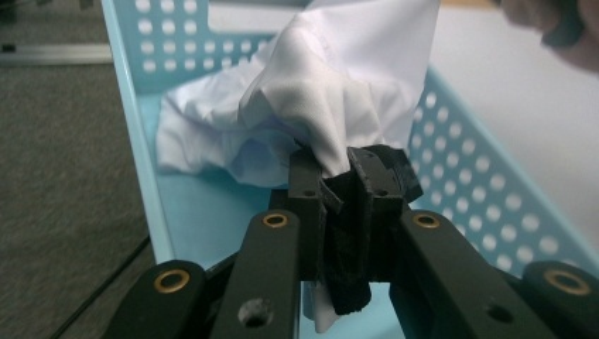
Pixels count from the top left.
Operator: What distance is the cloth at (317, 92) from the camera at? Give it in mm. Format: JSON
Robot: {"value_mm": 99}
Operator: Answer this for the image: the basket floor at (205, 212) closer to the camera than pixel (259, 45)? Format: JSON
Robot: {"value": true}
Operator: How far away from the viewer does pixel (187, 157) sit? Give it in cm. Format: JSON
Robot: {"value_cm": 21.8}
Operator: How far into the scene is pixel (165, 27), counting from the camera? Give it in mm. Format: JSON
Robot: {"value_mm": 214}
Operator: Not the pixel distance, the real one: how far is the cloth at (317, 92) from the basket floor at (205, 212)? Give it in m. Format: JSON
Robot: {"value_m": 0.140}
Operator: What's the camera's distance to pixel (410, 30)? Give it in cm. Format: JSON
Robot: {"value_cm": 15.7}
